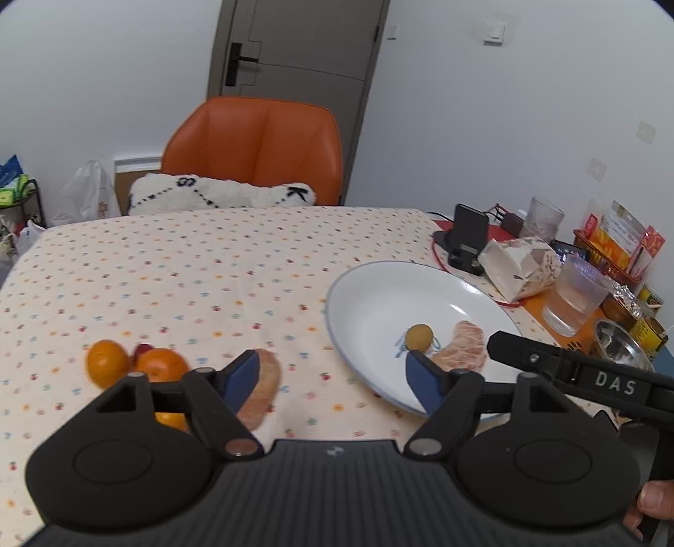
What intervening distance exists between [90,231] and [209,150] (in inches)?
17.98

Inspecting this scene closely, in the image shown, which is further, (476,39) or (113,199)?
(113,199)

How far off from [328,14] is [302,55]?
0.29 meters

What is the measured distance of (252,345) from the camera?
0.871 ft

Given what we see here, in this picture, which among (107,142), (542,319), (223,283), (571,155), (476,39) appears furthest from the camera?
(107,142)

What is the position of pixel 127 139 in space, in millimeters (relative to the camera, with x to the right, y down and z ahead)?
(-1059, -730, 1225)

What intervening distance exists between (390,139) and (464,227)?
1.18m

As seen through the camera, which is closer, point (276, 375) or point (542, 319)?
point (276, 375)

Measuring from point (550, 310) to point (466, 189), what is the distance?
81.6 centimetres

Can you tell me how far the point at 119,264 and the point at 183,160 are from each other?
0.49 m

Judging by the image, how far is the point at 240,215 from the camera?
465 millimetres

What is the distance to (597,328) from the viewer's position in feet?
1.05

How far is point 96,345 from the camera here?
184 millimetres

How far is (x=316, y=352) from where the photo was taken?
0.897ft

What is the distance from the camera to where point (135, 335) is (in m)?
0.24

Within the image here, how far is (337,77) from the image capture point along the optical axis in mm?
1460

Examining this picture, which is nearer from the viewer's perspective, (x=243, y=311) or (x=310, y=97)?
(x=243, y=311)

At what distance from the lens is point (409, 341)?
0.934ft

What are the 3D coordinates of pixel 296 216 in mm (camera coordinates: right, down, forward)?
(-62, -104, 495)

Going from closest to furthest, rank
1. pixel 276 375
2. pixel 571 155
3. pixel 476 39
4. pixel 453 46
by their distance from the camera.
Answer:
1. pixel 276 375
2. pixel 571 155
3. pixel 476 39
4. pixel 453 46

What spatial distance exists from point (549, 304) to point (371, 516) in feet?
1.53

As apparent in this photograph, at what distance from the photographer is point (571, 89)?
591 mm

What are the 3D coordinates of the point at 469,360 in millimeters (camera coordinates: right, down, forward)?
(123, 72, 260)
